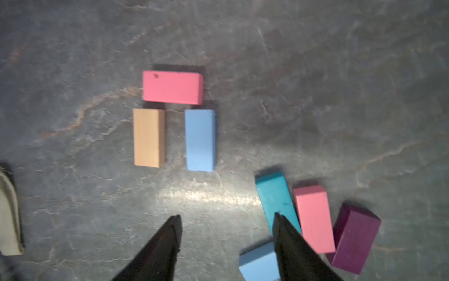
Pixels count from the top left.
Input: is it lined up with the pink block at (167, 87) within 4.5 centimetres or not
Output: no
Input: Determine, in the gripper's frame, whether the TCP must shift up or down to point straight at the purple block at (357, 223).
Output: down
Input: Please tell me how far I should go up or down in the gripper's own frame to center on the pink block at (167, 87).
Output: up by 5.8 centimetres
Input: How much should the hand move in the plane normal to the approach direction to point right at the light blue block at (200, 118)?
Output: left by 2.7 centimetres, then up by 3.2 centimetres
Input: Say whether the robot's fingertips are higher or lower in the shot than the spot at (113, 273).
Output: higher
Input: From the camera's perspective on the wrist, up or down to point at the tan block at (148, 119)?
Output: up
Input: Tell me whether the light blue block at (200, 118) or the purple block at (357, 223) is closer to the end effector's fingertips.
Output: light blue block
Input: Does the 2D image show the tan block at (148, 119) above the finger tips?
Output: yes
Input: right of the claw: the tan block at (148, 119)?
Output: no
